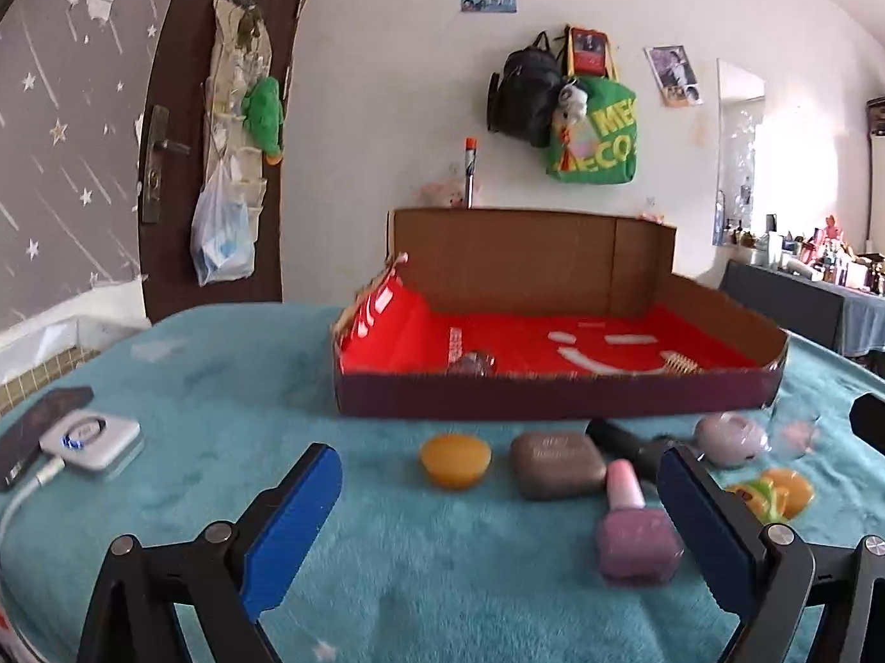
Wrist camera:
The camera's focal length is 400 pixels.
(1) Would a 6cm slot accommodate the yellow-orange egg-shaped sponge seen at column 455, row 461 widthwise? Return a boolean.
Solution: true
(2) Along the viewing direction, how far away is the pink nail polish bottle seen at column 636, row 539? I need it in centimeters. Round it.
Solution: 14cm
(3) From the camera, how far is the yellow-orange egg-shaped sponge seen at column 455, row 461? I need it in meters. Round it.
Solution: 0.20m
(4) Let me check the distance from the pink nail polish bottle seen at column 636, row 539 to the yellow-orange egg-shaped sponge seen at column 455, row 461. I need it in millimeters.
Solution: 99mm
